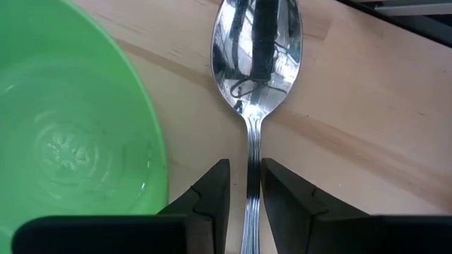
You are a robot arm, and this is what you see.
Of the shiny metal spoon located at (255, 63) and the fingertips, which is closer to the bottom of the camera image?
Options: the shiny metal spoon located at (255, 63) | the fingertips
the fingertips
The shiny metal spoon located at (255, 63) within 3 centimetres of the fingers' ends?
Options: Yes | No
No
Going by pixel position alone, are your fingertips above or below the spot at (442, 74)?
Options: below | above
below
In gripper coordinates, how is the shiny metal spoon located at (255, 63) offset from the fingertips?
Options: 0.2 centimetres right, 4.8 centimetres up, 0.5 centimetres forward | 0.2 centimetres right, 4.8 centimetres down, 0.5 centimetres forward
0.2 centimetres right, 4.8 centimetres up, 0.5 centimetres forward
